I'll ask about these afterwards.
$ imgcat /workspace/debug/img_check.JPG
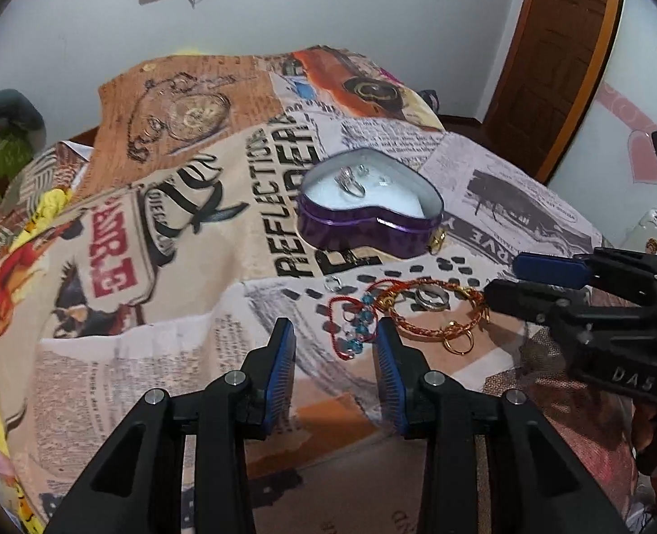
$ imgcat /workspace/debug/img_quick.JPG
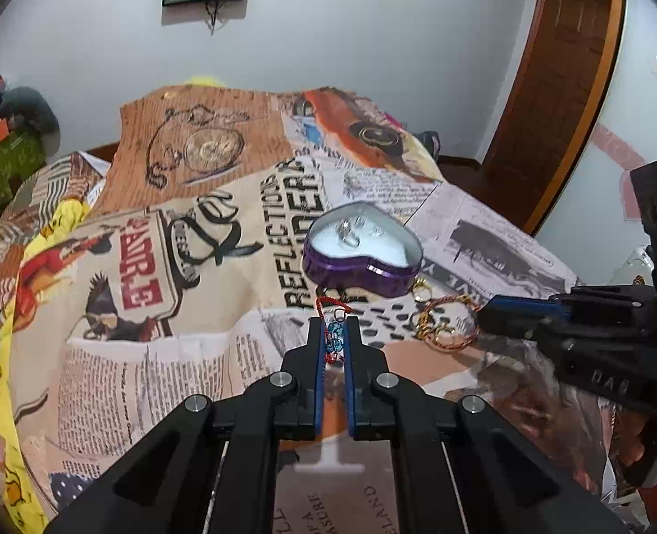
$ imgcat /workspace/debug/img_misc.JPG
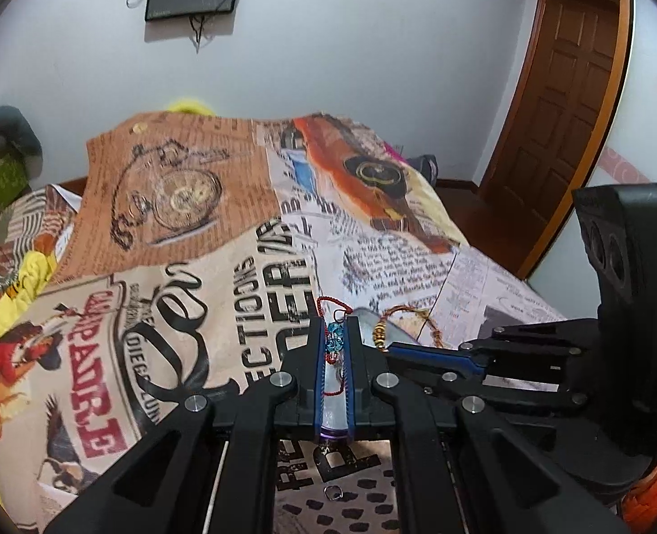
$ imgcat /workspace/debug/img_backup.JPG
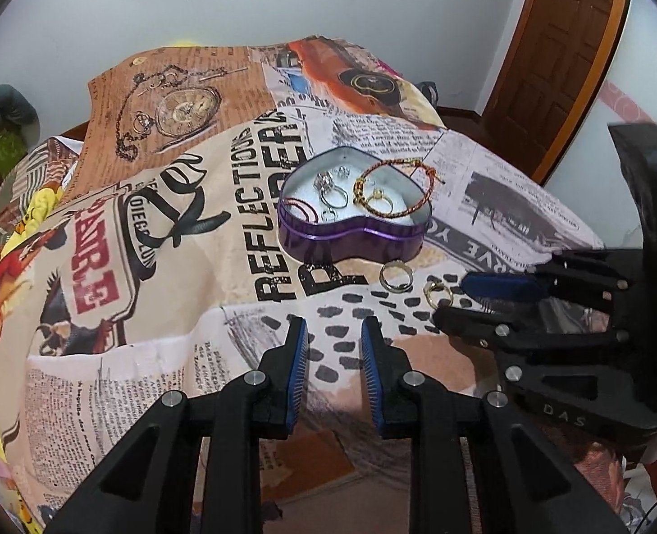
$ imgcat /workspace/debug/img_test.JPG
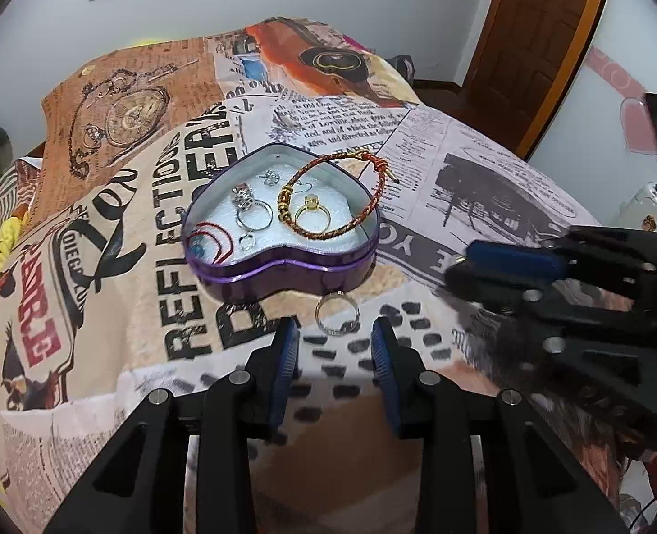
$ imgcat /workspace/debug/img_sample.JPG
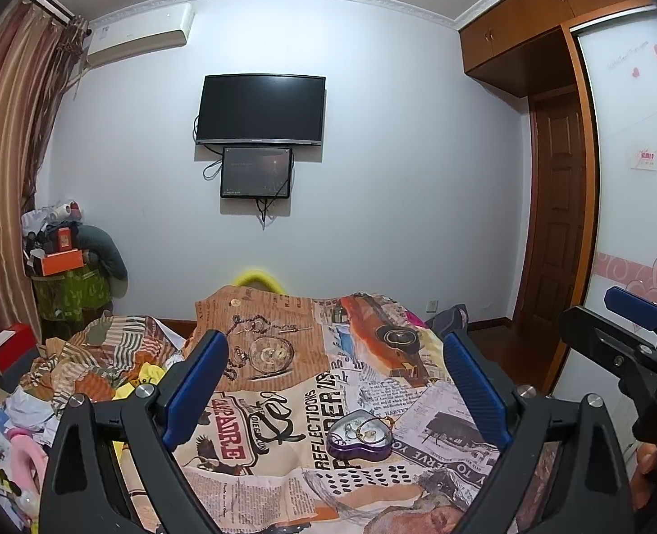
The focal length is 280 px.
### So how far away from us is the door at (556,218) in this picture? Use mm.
1493

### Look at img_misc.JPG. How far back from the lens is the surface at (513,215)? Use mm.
1655

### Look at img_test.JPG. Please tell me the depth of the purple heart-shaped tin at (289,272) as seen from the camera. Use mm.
130

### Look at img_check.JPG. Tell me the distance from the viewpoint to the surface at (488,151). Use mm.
310

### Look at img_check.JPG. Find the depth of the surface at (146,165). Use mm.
366

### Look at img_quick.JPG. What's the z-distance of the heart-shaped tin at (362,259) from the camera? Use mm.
214

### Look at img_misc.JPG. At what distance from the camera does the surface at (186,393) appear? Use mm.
156

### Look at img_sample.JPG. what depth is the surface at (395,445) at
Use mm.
372

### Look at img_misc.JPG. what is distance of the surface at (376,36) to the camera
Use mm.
1017

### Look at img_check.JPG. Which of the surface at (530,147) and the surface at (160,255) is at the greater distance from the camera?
surface at (530,147)

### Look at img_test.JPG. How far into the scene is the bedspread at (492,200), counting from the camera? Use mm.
187

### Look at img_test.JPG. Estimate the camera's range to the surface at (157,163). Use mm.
180

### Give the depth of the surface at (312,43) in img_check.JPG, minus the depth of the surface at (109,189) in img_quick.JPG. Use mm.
658

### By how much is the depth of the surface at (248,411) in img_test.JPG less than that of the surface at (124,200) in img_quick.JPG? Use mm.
327

